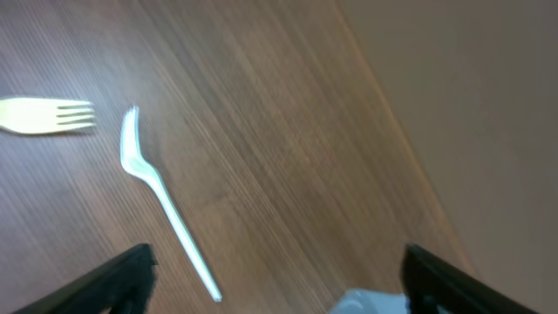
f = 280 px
- Looking at this photo, is the white plastic utensil at [169, 210] farther from the camera than the surface at [294, 184]?
(A) No (B) Yes
- A
- i need the depth for the cream fork at [48, 115]
(A) 34.6 centimeters (B) 11.8 centimeters (C) 59.3 centimeters (D) 20.2 centimeters
- D
- Which is nearer to the camera, would you say: the surface at [251, 155] or the surface at [351, 13]?
(A) the surface at [251, 155] (B) the surface at [351, 13]
- A
- Give the depth of the surface at [483, 14] relative to the camera.
(A) 16.0 centimeters (B) 51.4 centimeters (C) 9.0 centimeters (D) 28.7 centimeters
- D
- Tell me: the surface at [93, 112] or the surface at [306, 73], which is nearer the camera?
(A) the surface at [93, 112] (B) the surface at [306, 73]
- A
